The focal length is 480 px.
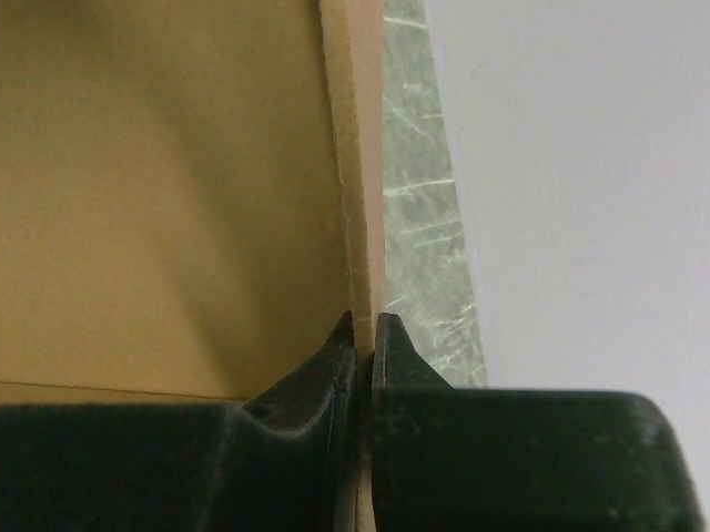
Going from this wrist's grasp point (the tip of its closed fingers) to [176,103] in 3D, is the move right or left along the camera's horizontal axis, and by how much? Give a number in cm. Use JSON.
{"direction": "left", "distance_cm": 6.4}

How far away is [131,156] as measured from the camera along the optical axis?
17.2cm

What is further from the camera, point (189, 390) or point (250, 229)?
point (189, 390)

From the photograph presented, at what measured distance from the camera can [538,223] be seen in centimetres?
45.9

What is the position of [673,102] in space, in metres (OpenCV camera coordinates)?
(0.223, -0.115, 0.318)

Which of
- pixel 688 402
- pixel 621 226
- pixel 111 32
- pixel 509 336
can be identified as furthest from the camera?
pixel 509 336

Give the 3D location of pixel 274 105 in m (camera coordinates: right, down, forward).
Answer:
(-0.026, -0.051, 0.156)

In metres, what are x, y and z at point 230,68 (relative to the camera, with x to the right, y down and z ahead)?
(-0.039, -0.063, 0.155)

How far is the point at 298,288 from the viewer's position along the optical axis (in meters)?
0.179

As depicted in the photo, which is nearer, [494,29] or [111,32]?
[111,32]

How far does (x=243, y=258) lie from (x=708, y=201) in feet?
1.109

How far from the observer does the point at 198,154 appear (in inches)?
6.58

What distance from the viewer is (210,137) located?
0.164 m

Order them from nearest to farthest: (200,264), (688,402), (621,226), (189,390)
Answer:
(200,264)
(189,390)
(621,226)
(688,402)

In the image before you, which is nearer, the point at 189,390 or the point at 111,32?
the point at 111,32

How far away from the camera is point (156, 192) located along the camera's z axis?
17.5 cm

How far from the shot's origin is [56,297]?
0.199 metres

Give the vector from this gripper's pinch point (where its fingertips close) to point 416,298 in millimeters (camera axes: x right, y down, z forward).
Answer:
(59, 16, 355)

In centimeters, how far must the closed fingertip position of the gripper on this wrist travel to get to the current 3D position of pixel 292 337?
4.8

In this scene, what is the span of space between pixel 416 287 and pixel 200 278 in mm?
338

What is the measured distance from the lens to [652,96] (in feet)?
1.070

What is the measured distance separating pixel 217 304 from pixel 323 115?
0.082 m

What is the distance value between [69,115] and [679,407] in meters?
0.519

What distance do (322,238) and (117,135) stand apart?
0.256 ft

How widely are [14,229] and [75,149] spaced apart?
0.045 metres

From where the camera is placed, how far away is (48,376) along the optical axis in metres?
0.215

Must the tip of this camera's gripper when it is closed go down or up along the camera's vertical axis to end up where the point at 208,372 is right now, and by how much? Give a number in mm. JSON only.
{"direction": "down", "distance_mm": 25}
